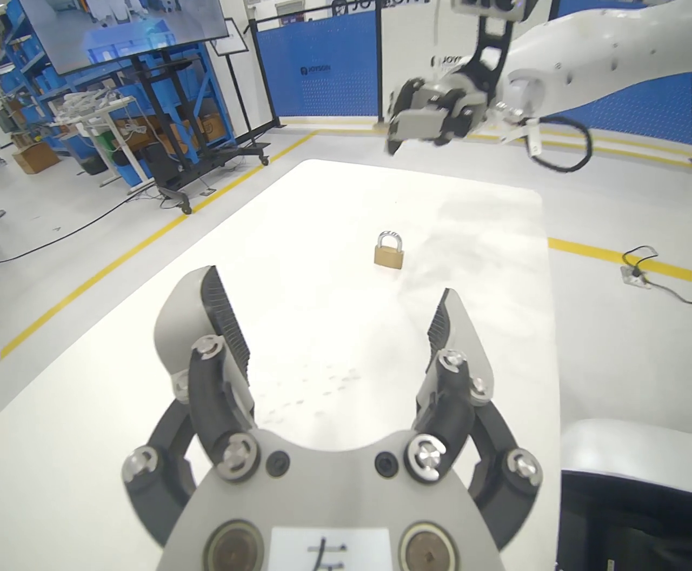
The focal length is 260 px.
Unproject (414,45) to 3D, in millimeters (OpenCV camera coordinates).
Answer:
(745, -2297, 2326)

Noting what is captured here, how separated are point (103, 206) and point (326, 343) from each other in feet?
10.784

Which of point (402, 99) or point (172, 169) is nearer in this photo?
point (402, 99)

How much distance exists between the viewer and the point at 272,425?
267 mm

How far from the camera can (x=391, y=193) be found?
570 millimetres

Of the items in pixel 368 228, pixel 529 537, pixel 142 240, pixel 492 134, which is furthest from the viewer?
pixel 492 134

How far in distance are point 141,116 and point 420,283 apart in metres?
3.455

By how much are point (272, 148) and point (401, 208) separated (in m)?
2.958

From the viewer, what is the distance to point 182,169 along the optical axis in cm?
246.7

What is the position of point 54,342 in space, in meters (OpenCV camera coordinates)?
(-1.585, 0.314, 1.339)

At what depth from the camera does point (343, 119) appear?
3.182 metres

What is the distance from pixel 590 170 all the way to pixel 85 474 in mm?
3053

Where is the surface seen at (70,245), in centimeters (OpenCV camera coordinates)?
(-223.5, -33.8, 202.3)

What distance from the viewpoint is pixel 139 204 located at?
7.756 feet

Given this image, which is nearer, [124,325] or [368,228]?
[124,325]

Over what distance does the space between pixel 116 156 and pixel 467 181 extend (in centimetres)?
343.2

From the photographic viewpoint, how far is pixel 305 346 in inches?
12.86

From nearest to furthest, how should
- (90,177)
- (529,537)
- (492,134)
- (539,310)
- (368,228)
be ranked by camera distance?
(529,537), (539,310), (368,228), (492,134), (90,177)

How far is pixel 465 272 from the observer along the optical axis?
39.3cm

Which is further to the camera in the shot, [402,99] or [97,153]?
[97,153]

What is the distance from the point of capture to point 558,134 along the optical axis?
2.307m

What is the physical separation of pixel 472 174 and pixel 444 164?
28.8 cm

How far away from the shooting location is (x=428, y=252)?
16.88 inches
